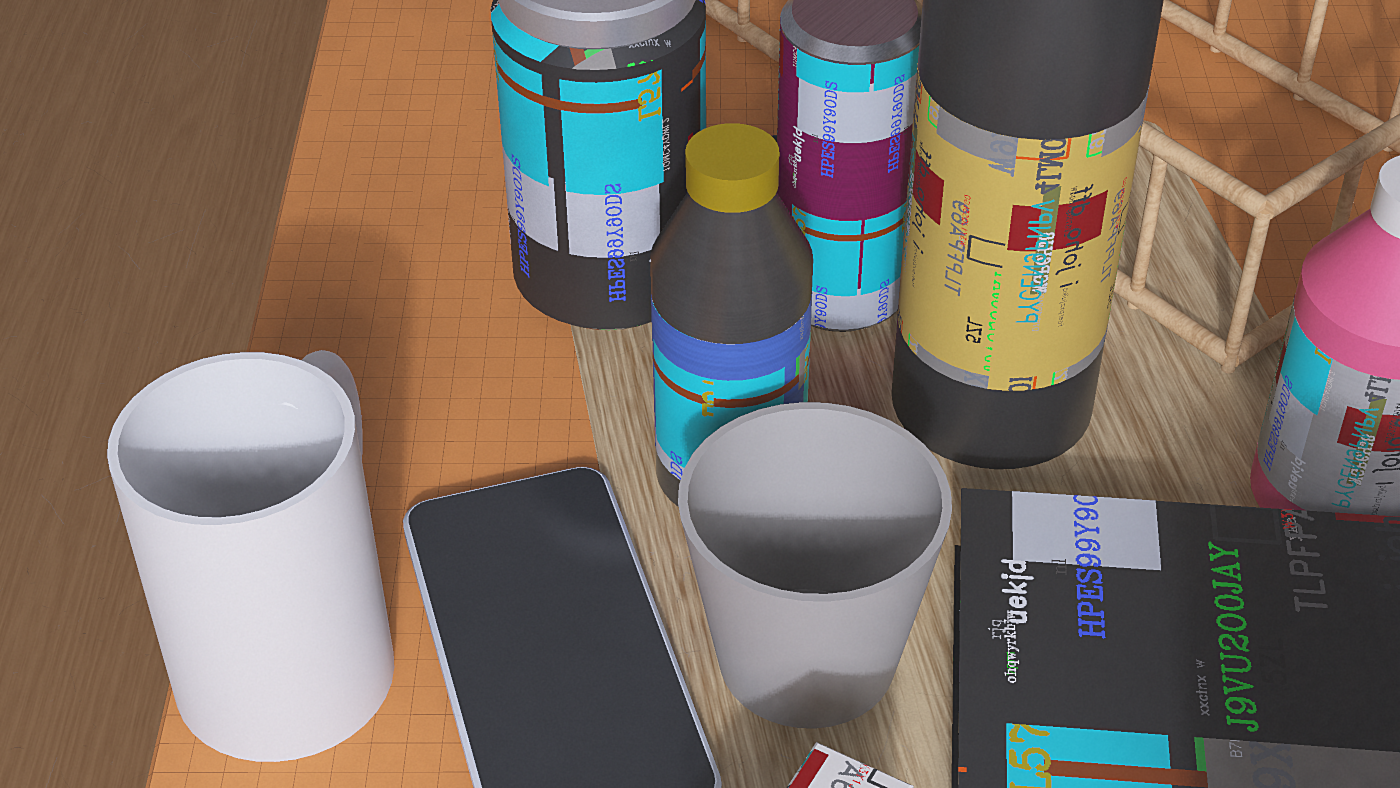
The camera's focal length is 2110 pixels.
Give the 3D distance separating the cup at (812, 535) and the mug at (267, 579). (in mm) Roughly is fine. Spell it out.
One hundred eighty-nine millimetres
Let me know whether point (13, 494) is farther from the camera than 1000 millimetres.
Yes
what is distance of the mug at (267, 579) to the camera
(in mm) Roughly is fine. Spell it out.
Six hundred twenty-three millimetres
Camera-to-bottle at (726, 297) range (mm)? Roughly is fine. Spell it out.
Six hundred eighty-four millimetres
